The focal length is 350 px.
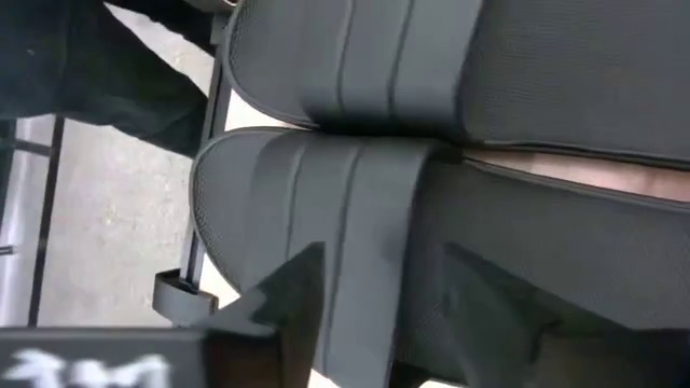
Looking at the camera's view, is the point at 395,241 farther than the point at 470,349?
Yes

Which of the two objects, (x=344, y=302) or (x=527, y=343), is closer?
(x=527, y=343)

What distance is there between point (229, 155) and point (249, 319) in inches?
5.88

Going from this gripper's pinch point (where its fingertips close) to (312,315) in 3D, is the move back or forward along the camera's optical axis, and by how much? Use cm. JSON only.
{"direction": "back", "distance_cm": 2.6}

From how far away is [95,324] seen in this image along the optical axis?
1489mm

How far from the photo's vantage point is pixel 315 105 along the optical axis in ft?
0.51

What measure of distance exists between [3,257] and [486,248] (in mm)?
2278

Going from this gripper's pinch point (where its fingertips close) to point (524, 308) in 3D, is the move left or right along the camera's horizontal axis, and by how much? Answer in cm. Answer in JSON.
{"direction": "right", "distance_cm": 2.2}

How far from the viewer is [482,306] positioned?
7.6 cm

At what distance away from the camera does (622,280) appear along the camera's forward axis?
0.13 meters

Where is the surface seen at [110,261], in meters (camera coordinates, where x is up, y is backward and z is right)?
(-0.276, -1.462, -0.998)

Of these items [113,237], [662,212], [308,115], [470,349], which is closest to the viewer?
[470,349]

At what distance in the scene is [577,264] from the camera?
13.2 cm

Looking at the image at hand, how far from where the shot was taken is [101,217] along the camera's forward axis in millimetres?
1485

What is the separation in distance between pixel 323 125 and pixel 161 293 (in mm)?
167

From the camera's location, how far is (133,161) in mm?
1419

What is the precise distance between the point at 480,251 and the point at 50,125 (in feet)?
6.89

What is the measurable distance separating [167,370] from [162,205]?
4.877ft

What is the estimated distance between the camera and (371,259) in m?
0.13

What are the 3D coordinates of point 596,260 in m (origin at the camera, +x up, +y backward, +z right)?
(-0.024, -0.130, 0.094)

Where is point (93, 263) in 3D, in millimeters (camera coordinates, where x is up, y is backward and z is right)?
(-295, -1508, -1106)

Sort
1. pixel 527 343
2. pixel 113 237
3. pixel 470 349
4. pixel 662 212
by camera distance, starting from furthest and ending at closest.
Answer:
pixel 113 237
pixel 662 212
pixel 470 349
pixel 527 343

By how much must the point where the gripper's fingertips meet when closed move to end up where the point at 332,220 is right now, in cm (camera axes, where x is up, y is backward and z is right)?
(0.9, -3.2, -1.6)

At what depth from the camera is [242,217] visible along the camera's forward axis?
0.630 ft

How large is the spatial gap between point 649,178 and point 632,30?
0.06m

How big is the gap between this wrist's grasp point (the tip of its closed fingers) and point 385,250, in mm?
22

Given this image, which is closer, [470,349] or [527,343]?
[527,343]
